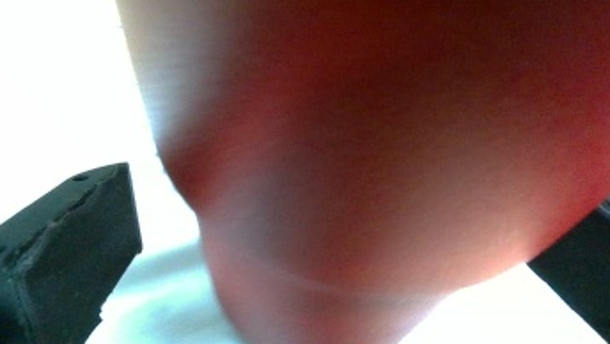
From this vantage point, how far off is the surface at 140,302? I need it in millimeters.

129 mm

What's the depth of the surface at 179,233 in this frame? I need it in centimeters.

15 cm

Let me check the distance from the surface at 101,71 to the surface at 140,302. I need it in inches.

7 in

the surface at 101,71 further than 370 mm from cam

No

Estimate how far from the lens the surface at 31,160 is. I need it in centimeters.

19 cm

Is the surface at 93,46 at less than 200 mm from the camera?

No

